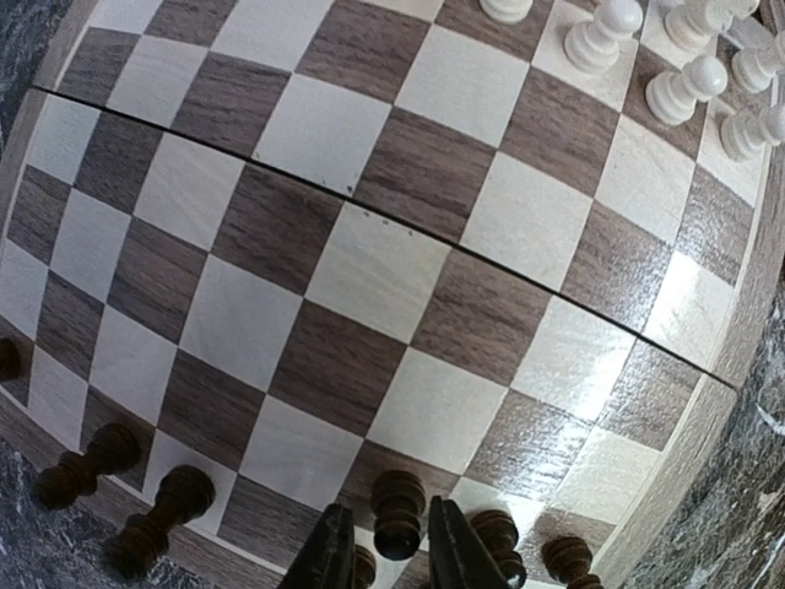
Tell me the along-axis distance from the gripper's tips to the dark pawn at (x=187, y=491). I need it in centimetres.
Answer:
The axial distance from the jaws to the dark pawn at (x=187, y=491) is 1.3 centimetres.
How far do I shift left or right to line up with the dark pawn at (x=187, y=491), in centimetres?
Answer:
To be in line with the dark pawn at (x=187, y=491), the fingertips should slide 6.1 centimetres left.
